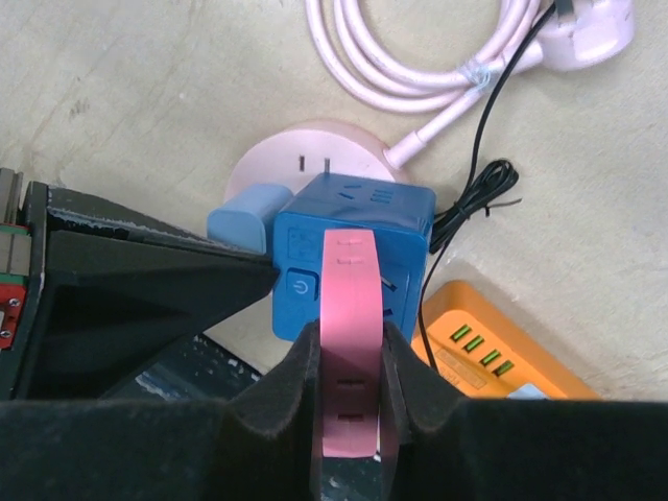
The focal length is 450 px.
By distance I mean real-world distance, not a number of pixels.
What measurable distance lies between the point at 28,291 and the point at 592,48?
20.5 centimetres

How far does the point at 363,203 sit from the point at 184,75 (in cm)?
13.9

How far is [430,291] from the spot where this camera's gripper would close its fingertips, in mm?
128

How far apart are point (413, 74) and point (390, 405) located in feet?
0.567

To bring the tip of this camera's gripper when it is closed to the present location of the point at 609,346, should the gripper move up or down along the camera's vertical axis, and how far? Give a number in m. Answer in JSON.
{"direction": "down", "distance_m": 0.027}

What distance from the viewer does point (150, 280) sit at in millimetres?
148

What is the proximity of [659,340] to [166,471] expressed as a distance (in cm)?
28.9

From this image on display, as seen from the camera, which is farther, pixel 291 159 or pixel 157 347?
pixel 291 159

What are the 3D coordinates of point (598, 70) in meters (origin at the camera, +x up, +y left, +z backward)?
(0.083, -0.122, -0.201)

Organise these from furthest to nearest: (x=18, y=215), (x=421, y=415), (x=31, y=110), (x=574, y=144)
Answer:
1. (x=31, y=110)
2. (x=574, y=144)
3. (x=18, y=215)
4. (x=421, y=415)

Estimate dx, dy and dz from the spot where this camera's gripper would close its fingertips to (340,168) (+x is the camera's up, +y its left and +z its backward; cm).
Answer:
(6.8, 0.3, -7.3)

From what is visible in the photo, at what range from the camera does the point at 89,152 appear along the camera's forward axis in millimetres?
286

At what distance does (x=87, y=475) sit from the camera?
0.032 m

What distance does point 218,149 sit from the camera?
26.4 centimetres

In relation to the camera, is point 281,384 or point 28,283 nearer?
point 281,384

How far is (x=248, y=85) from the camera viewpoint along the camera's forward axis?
9.64 inches

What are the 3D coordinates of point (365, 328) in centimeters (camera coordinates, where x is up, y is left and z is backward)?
(-2.0, -0.9, -11.9)

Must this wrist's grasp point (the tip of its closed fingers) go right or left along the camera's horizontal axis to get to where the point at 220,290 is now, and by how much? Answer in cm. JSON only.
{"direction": "left", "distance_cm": 4.8}

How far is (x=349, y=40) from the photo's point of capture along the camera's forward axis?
218 mm

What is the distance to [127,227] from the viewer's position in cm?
15.3

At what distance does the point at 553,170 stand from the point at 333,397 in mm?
169

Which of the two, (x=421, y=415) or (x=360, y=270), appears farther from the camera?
(x=360, y=270)

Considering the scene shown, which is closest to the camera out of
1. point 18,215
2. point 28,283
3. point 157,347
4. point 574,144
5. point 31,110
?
point 28,283

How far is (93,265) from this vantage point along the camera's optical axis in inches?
5.23

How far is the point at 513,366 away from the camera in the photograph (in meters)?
0.236

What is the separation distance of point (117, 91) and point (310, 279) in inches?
6.96

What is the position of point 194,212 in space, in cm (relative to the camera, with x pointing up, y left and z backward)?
(2.3, 8.5, -28.5)
